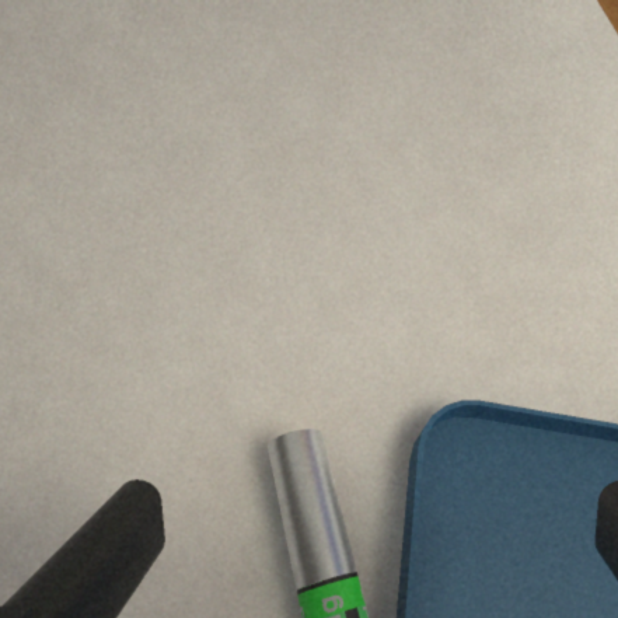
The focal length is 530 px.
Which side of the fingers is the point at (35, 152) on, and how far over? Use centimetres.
For the point at (35, 152): 17.2 cm left.
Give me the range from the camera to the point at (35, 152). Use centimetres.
Maybe 26.6 cm.
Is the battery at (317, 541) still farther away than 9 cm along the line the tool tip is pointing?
no
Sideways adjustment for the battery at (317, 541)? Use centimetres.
Just about 2.0 cm left.
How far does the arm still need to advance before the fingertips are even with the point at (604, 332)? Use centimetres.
Roughly 14.3 cm.
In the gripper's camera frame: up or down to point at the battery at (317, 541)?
Head down to aim at the battery at (317, 541).
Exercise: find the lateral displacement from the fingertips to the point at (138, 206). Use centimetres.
11.7 cm left, roughly.
